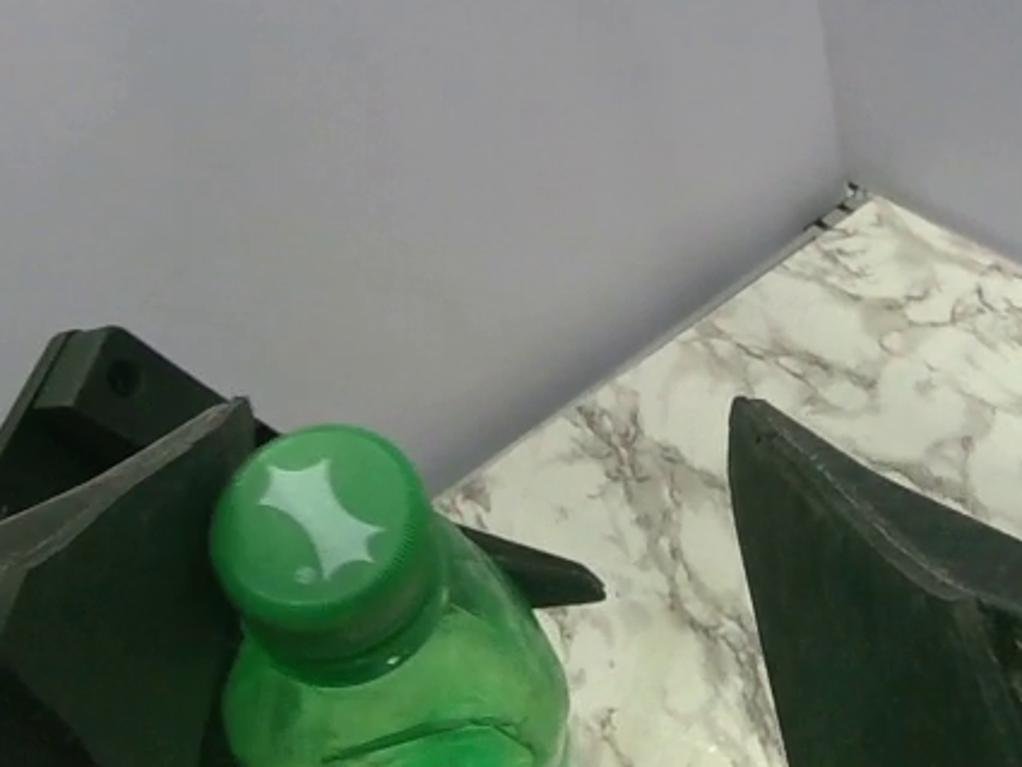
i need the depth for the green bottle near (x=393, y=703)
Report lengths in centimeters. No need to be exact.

15 cm from the camera.

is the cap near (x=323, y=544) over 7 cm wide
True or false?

False.

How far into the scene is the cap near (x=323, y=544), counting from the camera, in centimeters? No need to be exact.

The depth is 12 cm.

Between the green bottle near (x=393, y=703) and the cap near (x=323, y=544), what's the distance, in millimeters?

That's roughly 42 mm.

